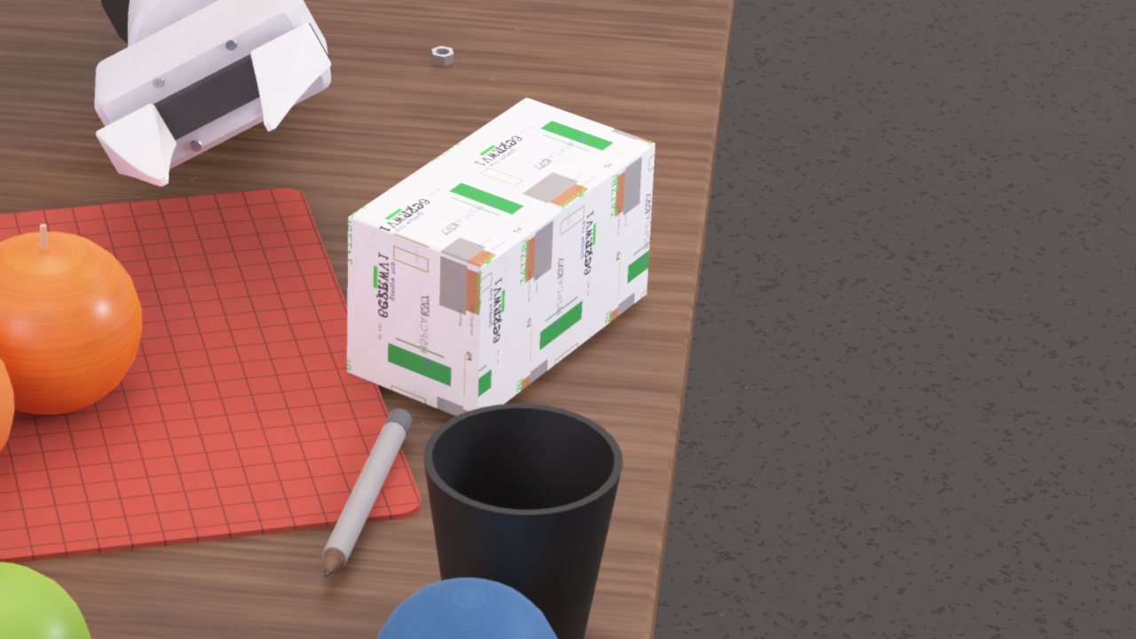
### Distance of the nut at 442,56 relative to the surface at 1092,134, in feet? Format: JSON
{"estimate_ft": 4.7}

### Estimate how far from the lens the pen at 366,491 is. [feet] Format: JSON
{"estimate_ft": 4.7}

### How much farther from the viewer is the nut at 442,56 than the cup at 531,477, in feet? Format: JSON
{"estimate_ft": 1.2}

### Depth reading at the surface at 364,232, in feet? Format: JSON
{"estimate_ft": 4.8}

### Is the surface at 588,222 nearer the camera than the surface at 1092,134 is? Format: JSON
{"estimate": true}

